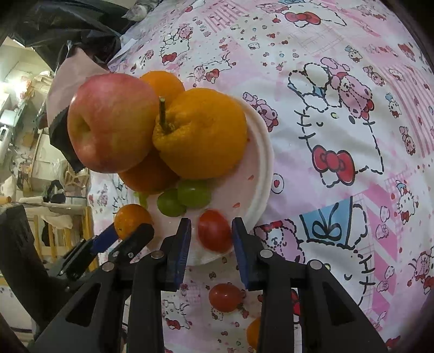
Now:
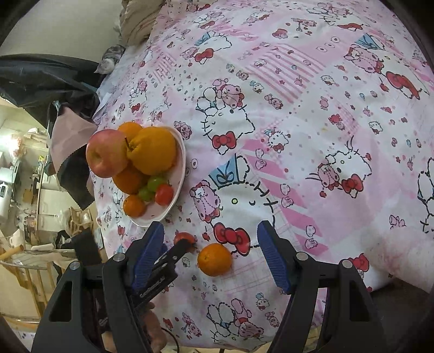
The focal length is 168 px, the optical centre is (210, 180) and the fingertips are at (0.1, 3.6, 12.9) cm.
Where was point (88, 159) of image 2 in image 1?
[69, 131]
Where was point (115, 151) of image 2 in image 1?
[126, 126]
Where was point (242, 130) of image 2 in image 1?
[368, 162]
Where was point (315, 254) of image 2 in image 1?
out of view
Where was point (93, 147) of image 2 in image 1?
[80, 108]
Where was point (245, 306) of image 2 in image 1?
out of view
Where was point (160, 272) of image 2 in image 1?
out of view
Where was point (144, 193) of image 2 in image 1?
[167, 203]
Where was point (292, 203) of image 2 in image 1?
[385, 289]
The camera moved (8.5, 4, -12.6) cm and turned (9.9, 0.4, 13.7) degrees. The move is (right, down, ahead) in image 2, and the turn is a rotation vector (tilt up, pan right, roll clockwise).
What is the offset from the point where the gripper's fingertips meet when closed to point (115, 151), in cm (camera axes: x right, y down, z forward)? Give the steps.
Match in image 1: (126, 126)
Lens distortion: too large to triangulate
Estimated depth ≈ 22.0 cm
Right of the camera ≈ -14.1 cm
Down from the camera ≈ -4.4 cm
Offset = (right, down, depth) − fingertips = (-14.1, -4.4, 22.0) − (0.1, 3.6, 12.9) = (-14.2, -8.0, 9.1) cm
Between the fingers? no
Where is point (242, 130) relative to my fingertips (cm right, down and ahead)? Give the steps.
Match in image 1: (368, 162)
Lens distortion: too large to triangulate
Estimated depth ≈ 22.6 cm
Right of the camera ≈ 4.6 cm
Down from the camera ≈ -7.1 cm
Offset = (right, down, depth) − fingertips = (4.6, -7.1, 22.6) − (0.1, 3.6, 12.9) = (4.5, -10.7, 9.7) cm
Between the fingers? no
